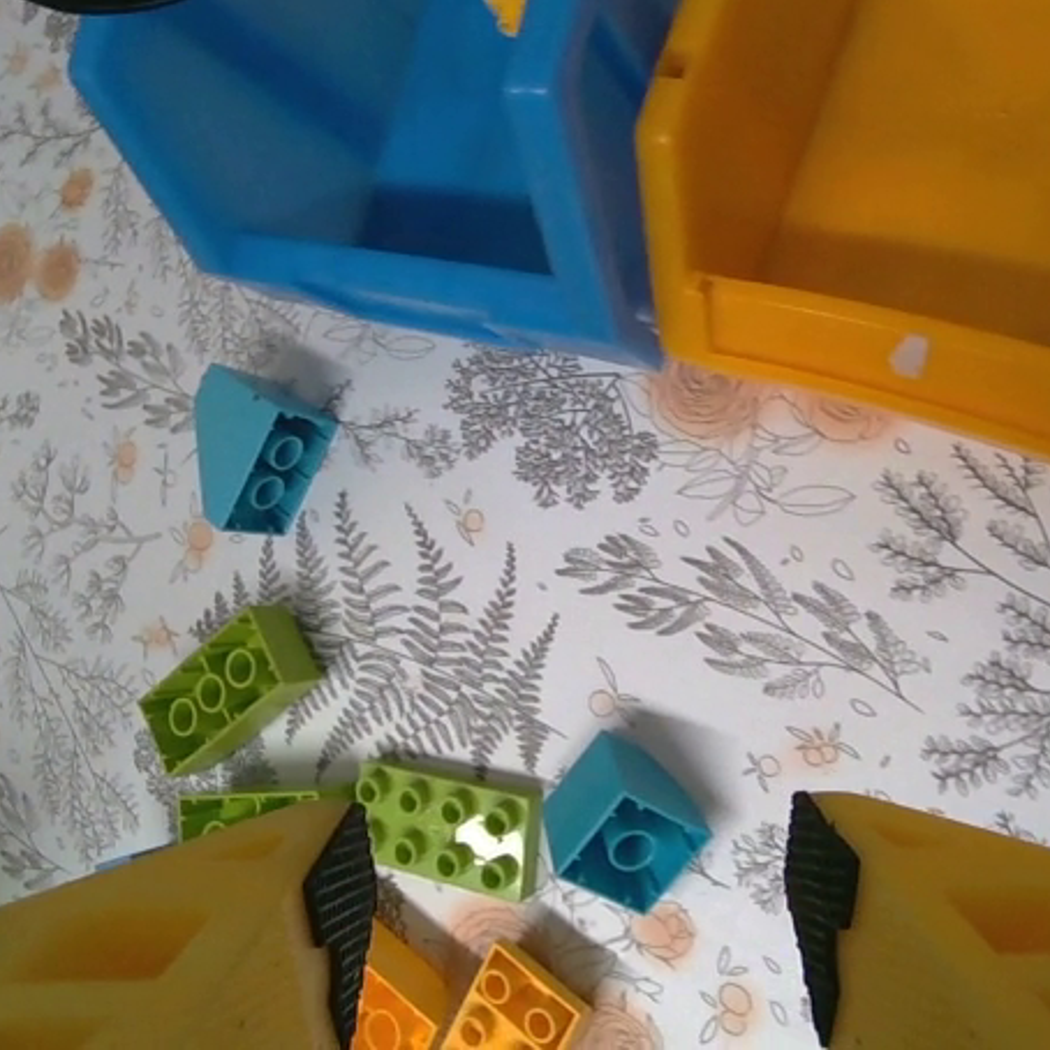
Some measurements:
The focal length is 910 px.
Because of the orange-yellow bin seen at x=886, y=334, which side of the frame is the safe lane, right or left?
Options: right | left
left

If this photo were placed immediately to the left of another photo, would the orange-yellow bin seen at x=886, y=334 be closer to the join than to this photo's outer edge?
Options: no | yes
yes

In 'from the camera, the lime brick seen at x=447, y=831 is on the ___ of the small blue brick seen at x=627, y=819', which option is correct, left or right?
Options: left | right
left

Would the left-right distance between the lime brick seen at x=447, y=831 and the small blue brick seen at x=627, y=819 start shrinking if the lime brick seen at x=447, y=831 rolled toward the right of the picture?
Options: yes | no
yes

